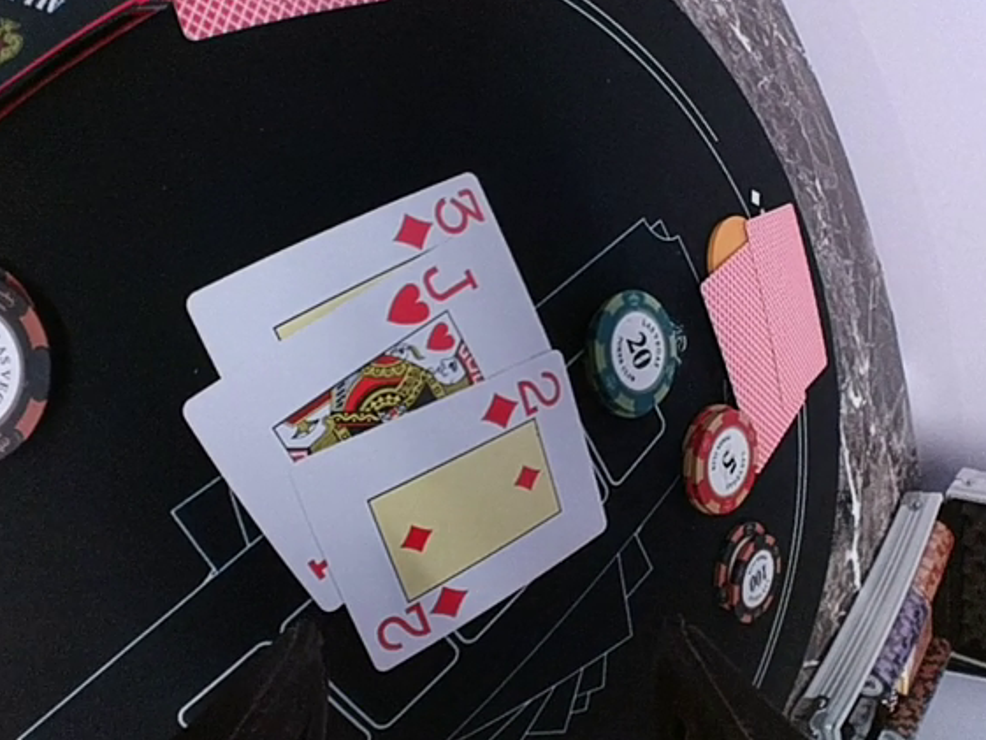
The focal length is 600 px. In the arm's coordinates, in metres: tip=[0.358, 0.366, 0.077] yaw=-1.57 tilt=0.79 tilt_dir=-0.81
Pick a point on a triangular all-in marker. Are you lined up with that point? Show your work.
Triangular all-in marker: pixel (30, 2)
Going straight down, the gripper lands at: (352, 575)
Gap right in the picture ~ -0.090 m
Gap up in the picture ~ 0.135 m
Picture right, in the arm's axes = (cos(yaw), sin(yaw)) = (cos(-1.57), sin(-1.57)) = (0.001, -1.000)
Picture up, in the arm's axes = (-sin(yaw), cos(yaw)) = (1.000, 0.001)
Move = gap right * picture right + gap up * picture up = -0.090 * (0.001, -1.000) + 0.135 * (1.000, 0.001) = (0.135, 0.090) m
Goal = tip + move = (0.358, 0.366) + (0.135, 0.090) = (0.493, 0.456) m
Length of the move = sqrt(0.135**2 + 0.090**2) = 0.162 m
Lined up (within 0.02 m)? 0.162 >= 0.02, so no
